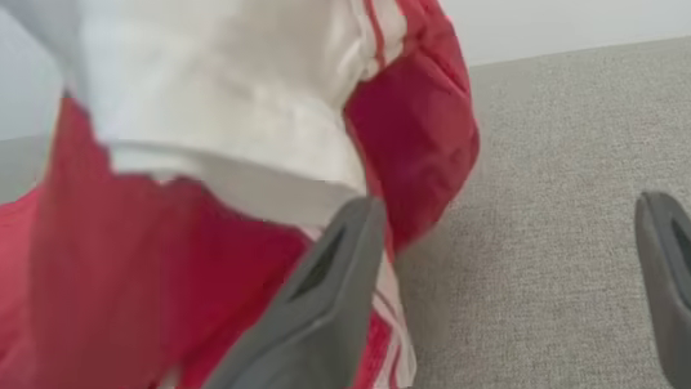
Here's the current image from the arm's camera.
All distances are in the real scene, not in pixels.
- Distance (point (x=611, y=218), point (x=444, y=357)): 8.9 cm.
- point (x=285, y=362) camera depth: 8.3 cm.
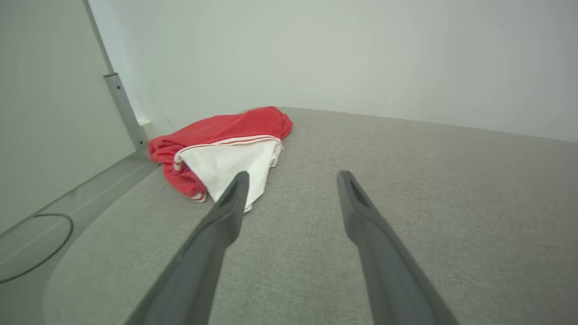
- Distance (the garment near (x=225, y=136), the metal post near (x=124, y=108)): 71.9 cm.
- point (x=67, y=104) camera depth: 62.5 cm.
